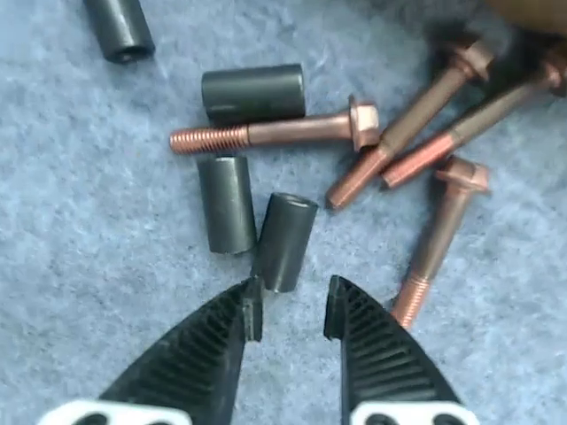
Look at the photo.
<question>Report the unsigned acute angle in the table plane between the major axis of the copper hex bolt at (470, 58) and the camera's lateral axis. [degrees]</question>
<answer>45</answer>
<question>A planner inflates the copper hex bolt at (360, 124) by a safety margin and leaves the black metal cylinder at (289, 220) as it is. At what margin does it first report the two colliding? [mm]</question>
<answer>16</answer>
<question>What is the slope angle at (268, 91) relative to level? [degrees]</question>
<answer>9</answer>
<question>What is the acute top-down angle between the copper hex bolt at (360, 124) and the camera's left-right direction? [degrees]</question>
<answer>1</answer>
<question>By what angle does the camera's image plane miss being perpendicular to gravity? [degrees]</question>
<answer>10</answer>
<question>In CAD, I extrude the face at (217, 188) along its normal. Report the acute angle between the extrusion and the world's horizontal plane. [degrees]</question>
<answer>74</answer>
